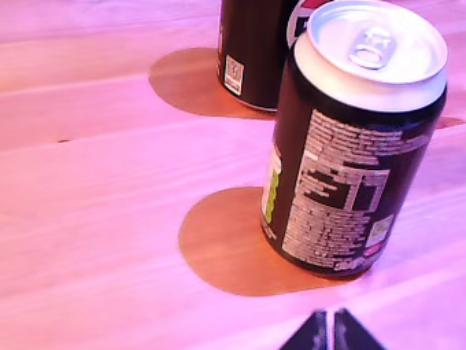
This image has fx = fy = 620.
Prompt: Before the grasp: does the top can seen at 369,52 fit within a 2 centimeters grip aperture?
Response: No

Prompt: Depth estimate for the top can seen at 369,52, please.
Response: 20.1 centimeters

